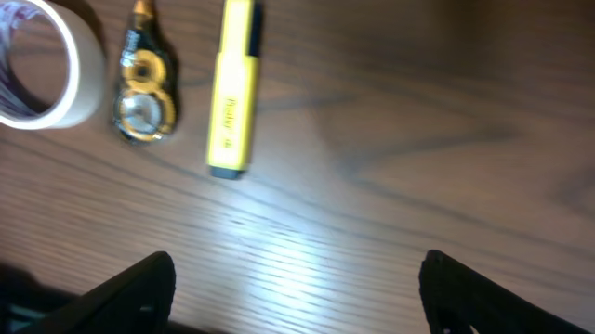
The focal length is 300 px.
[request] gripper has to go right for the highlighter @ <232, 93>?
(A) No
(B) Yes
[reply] (A)
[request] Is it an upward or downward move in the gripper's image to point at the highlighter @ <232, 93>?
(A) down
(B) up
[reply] (B)
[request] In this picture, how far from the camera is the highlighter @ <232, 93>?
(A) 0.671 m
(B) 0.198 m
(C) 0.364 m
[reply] (B)
